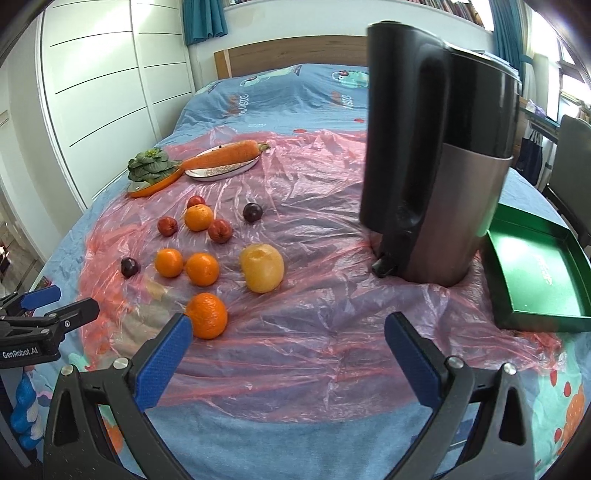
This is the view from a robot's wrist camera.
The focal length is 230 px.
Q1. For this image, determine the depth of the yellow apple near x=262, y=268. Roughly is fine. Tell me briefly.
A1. 22 cm from the camera.

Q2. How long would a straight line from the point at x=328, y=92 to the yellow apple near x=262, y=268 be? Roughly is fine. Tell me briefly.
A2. Looks like 109 cm.

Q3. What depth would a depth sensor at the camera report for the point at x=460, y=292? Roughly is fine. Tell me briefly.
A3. Somewhere near 19 cm.

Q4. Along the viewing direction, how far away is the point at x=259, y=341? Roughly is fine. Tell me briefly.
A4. The point at x=259, y=341 sits about 19 cm away.

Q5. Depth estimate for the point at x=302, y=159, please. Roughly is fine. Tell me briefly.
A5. Roughly 44 cm.

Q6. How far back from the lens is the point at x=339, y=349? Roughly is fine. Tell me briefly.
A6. 18 cm or so.

